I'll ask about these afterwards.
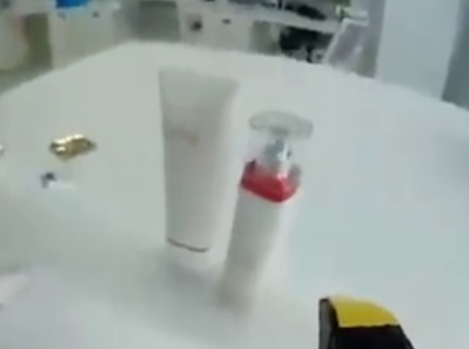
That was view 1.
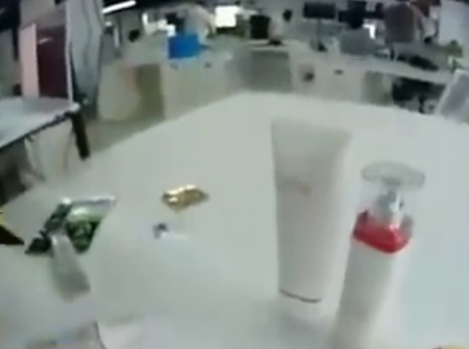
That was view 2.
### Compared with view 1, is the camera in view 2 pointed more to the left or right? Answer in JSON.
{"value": "left"}

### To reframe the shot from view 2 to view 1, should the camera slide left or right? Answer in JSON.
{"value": "right"}

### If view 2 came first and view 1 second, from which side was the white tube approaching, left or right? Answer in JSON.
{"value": "right"}

